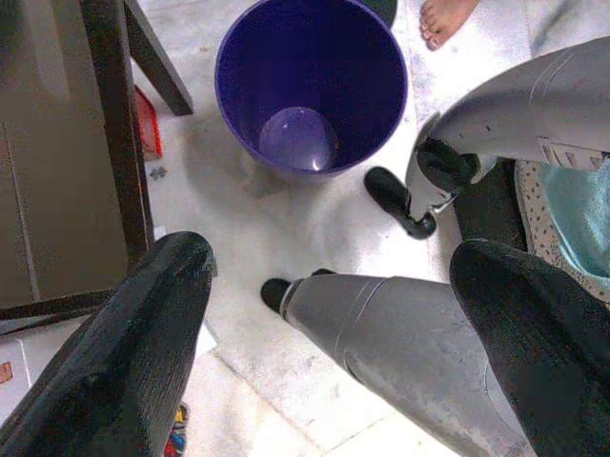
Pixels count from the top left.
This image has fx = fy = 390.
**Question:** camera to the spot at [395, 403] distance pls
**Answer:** about 8.8 in

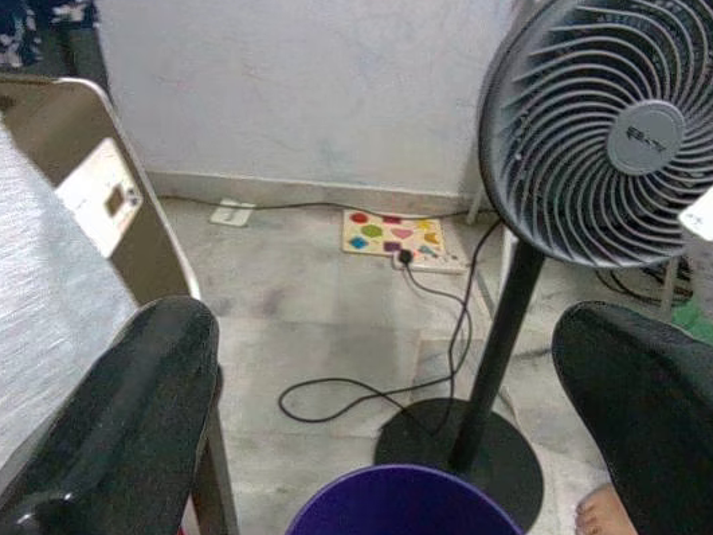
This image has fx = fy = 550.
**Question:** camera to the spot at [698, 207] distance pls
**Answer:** about 11.4 in

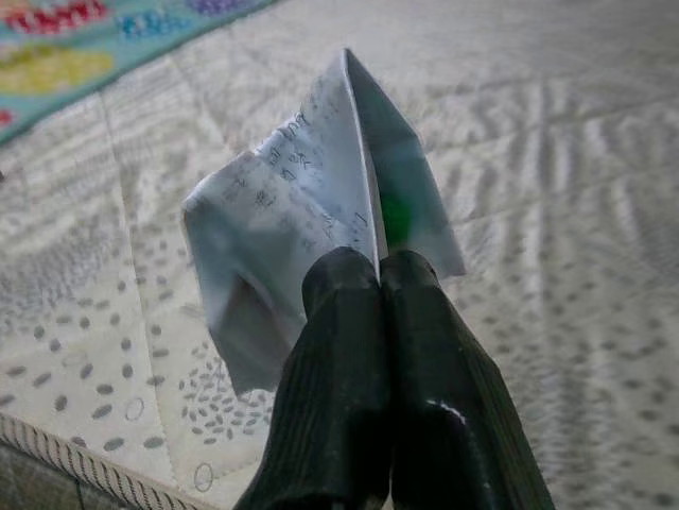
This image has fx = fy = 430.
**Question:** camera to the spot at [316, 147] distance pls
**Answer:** about 5.0 in

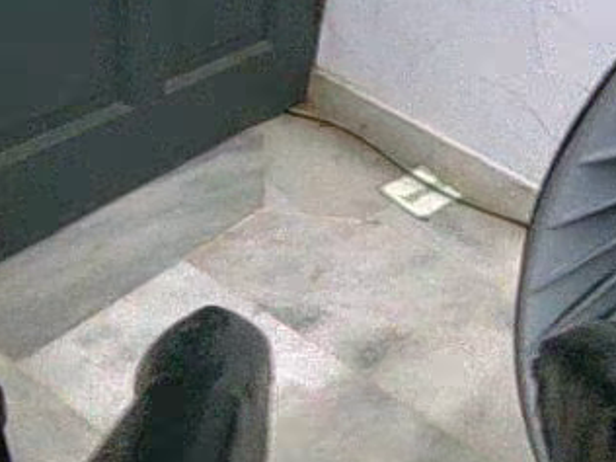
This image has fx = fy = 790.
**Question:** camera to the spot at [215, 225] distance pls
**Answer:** about 47.7 in

